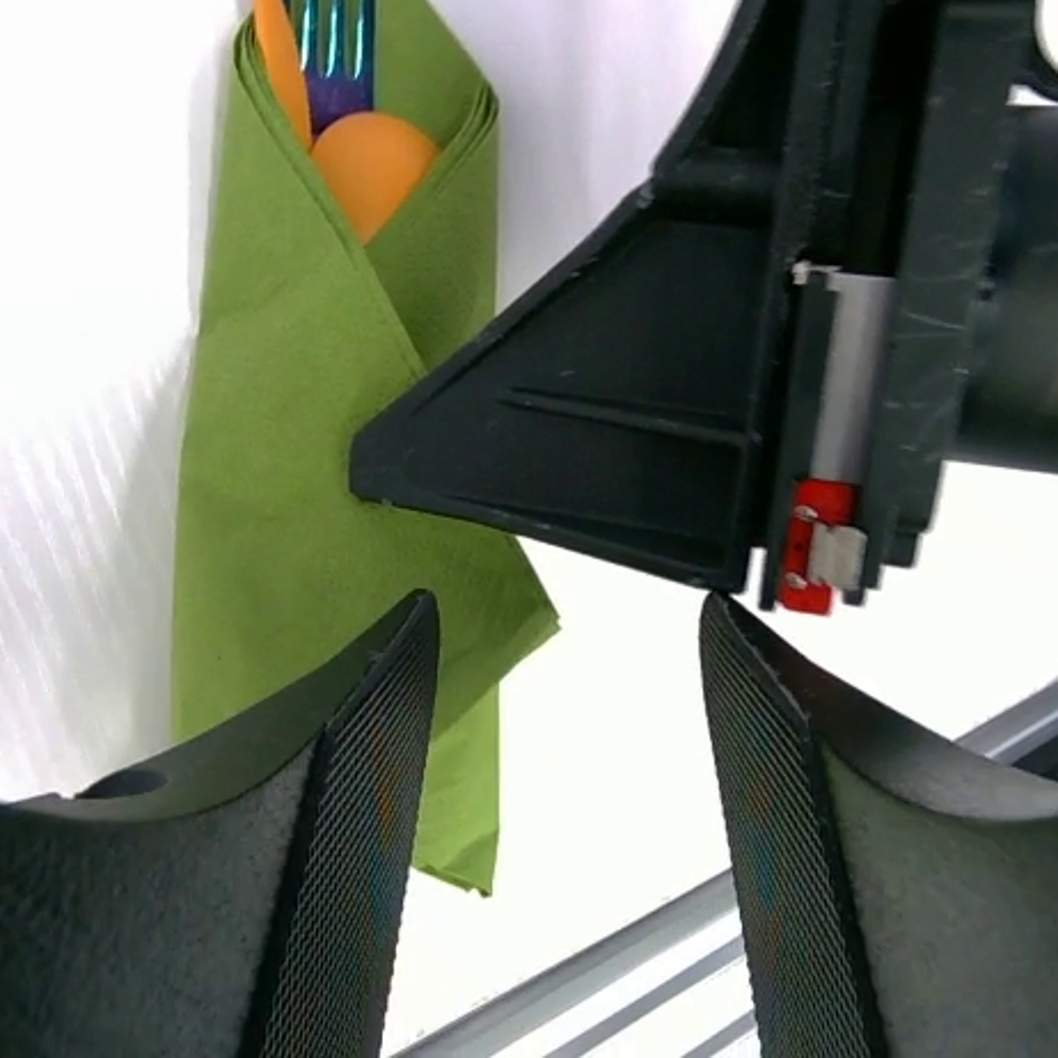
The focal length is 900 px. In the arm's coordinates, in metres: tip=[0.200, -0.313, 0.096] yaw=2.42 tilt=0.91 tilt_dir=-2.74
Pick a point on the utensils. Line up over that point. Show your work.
Utensils: pixel (321, 51)
Going straight down, the gripper lands at: (512, 603)
Offset right in the picture: about -0.020 m
Offset up in the picture: about 0.115 m
Picture right, in the arm's axes = (cos(yaw), sin(yaw)) = (cos(2.42), sin(2.42)) = (-0.751, 0.661)
Picture up, in the arm's axes = (-sin(yaw), cos(yaw)) = (-0.661, -0.751)
Move = offset right * picture right + offset up * picture up = -0.020 * (-0.751, 0.661) + 0.115 * (-0.661, -0.751) = (-0.061, -0.100) m
New position = tip + move = (0.200, -0.313) + (-0.061, -0.100) = (0.139, -0.413) m
Length of the move = sqrt((-0.061)^2 + (-0.100)^2) = 0.117 m
Lined up before moving (within 0.02 m)? 0.117 >= 0.02, so no
